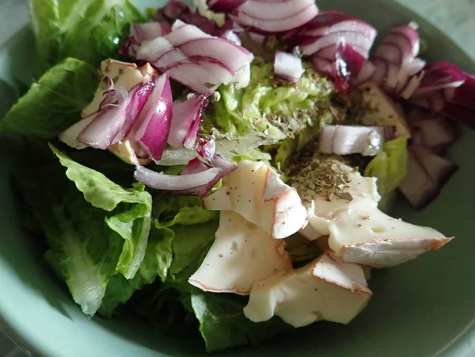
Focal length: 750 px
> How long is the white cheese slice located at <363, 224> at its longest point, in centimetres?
I'd put the white cheese slice located at <363, 224> at 5.3 centimeters.
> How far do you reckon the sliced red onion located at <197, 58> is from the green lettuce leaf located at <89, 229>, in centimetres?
Straight line: 7.2 centimeters.
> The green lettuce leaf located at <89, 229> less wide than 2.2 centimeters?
no
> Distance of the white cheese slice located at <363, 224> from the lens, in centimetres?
It's roughly 25.2 centimeters from the lens.
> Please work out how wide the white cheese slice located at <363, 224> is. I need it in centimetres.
Best guess: 2.9 centimeters.
